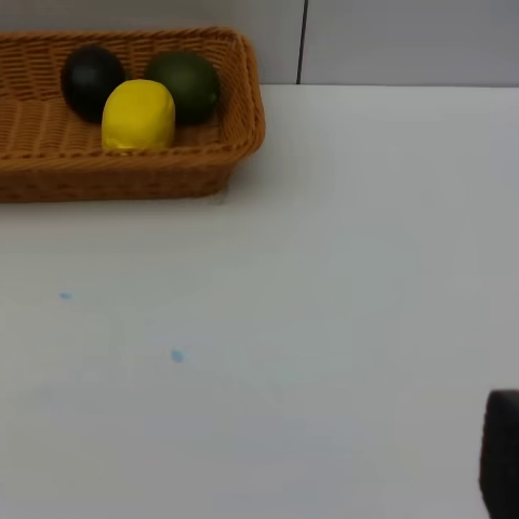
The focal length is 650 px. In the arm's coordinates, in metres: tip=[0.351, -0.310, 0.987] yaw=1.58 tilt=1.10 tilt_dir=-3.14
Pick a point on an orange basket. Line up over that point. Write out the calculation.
Orange basket: pixel (74, 178)
Where the gripper would land: below the picture
Error right in the picture: about -0.109 m
Error up in the picture: about 0.325 m
Picture right, in the arm's axes = (cos(yaw), sin(yaw)) = (cos(1.58), sin(1.58)) = (-0.009, 1.000)
Picture up, in the arm's axes = (-sin(yaw), cos(yaw)) = (-1.000, -0.009)
Move = error right * picture right + error up * picture up = -0.109 * (-0.009, 1.000) + 0.325 * (-1.000, -0.009) = (-0.324, -0.112) m
New position = tip + move = (0.351, -0.310) + (-0.324, -0.112) = (0.027, -0.422) m
Length of the move = sqrt((-0.324)^2 + (-0.112)^2) = 0.343 m
Lined up before the move (within 0.02 m)? 0.343 >= 0.02, so no
